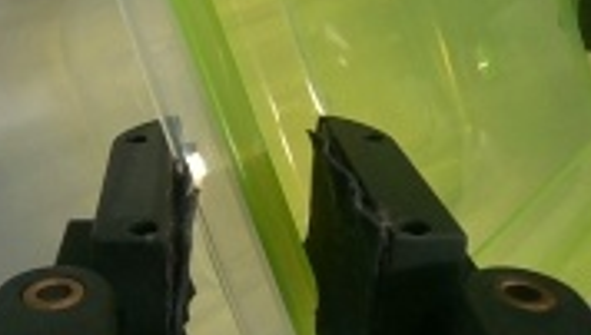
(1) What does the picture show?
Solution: Two black gripper fingers are held open over shiny, translucent clear and yellow-green surfaces.
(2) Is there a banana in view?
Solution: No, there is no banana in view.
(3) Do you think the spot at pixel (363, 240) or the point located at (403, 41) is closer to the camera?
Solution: the spot at pixel (363, 240)
